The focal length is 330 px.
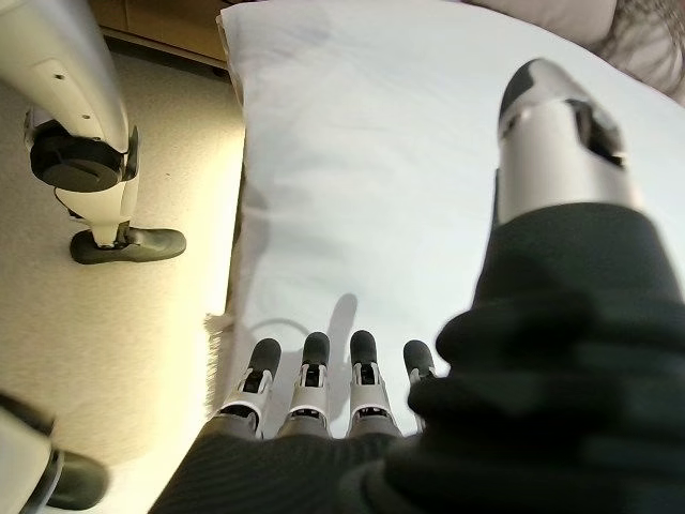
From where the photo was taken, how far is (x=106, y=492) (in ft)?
1.527

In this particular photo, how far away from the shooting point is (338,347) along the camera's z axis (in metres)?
0.255

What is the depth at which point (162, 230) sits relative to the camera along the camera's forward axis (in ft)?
2.114

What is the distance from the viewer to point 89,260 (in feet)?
1.930

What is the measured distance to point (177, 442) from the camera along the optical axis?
0.517 m

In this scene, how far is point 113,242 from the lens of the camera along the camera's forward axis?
1.949 feet

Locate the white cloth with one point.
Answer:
[385,172]

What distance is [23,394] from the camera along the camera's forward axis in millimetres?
478

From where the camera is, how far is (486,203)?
1.107 ft
